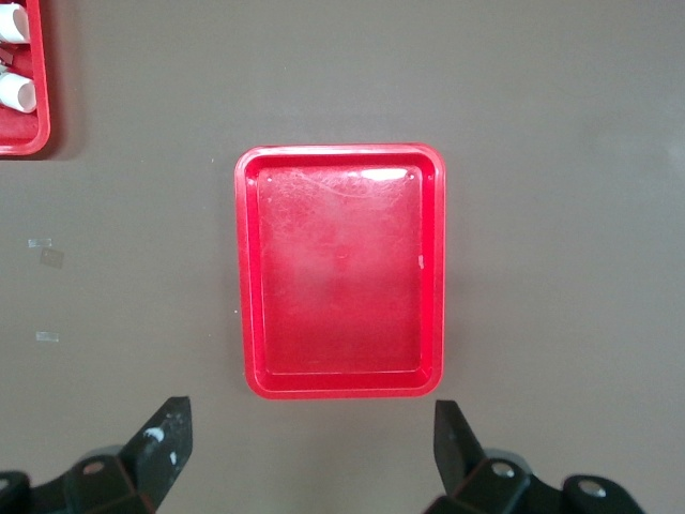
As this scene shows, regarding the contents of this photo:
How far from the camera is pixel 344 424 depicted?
1.943 ft

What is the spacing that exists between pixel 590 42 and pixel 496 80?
128mm

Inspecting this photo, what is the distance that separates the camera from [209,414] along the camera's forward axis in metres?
0.591

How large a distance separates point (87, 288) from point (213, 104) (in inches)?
12.05

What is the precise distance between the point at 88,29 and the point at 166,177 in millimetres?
206

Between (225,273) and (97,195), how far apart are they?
19.9 cm

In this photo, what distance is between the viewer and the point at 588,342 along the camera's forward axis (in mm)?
577

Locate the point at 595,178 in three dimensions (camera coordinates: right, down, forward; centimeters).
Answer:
(33.4, -10.7, 54.7)

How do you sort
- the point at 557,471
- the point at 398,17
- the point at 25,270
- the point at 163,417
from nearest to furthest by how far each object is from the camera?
the point at 163,417, the point at 398,17, the point at 25,270, the point at 557,471

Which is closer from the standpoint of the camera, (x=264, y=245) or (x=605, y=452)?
(x=264, y=245)

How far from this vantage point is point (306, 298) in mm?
568

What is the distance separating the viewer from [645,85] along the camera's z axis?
53.2 centimetres

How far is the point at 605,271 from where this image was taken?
564 millimetres

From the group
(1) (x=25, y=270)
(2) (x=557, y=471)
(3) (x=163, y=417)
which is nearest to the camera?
(3) (x=163, y=417)

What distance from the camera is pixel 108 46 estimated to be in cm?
52.5

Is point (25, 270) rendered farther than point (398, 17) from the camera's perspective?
Yes

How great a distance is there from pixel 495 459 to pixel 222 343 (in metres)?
0.516

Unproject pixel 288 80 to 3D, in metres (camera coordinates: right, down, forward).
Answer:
(-0.073, -0.229, 0.531)

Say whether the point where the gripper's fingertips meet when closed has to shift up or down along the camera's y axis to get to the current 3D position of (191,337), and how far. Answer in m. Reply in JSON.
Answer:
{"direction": "down", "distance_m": 0.051}

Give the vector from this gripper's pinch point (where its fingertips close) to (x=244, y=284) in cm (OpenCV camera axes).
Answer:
(-11.9, -2.7, 37.2)

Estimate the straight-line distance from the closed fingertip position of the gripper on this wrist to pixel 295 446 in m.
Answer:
0.486

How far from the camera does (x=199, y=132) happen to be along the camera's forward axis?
21.25 inches

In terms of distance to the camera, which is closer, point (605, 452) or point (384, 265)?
point (384, 265)

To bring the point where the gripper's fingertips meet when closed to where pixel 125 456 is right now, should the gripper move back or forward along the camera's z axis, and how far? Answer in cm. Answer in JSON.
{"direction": "back", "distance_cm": 4.9}

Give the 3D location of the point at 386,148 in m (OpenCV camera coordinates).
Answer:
(0.052, -0.139, 0.522)

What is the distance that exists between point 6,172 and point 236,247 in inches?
12.57

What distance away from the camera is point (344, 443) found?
596 millimetres
